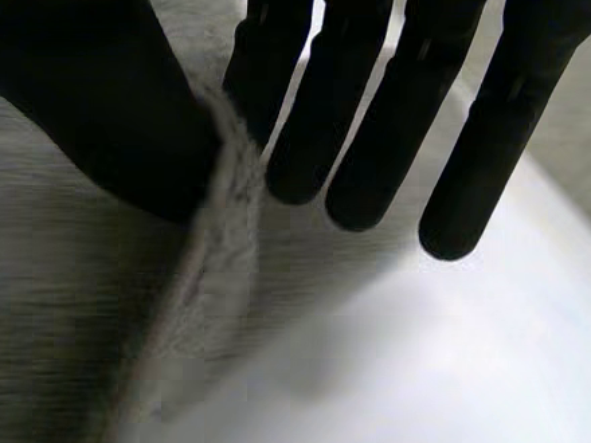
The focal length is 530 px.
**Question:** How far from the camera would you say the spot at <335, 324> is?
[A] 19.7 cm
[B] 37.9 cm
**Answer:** A

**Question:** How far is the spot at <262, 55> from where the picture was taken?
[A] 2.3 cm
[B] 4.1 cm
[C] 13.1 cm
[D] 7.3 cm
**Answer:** C

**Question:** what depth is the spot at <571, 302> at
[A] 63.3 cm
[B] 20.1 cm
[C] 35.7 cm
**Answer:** C

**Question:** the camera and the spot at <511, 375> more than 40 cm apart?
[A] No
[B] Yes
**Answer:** A

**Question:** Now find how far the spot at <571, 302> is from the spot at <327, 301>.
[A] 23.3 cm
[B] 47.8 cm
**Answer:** A

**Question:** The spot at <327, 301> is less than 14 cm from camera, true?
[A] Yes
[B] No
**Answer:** B

